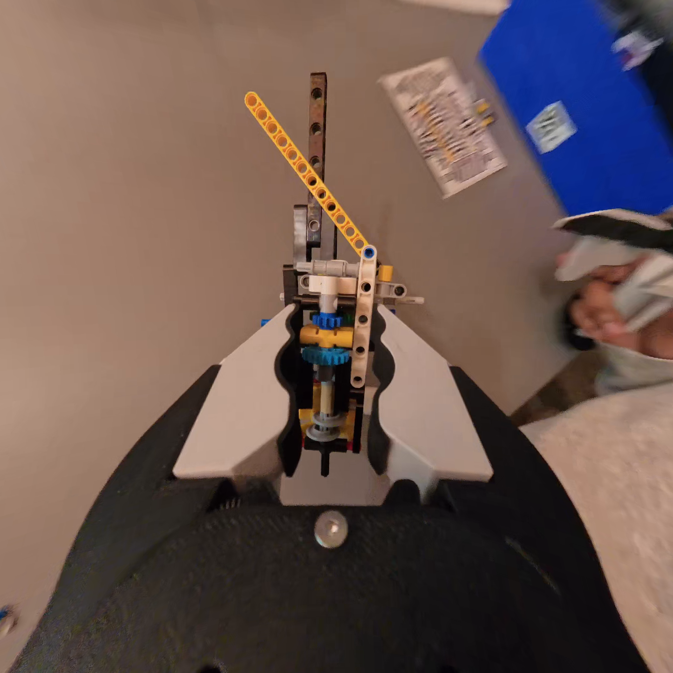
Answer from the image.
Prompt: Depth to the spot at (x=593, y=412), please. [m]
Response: 0.263 meters

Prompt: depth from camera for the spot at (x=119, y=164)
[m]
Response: 0.216 meters

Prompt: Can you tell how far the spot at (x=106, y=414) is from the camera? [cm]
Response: 19.2 centimeters

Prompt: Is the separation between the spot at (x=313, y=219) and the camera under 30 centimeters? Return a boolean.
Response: true

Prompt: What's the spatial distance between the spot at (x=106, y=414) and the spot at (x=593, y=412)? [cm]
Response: 40.2 centimeters

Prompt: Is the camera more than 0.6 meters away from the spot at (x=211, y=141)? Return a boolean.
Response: false

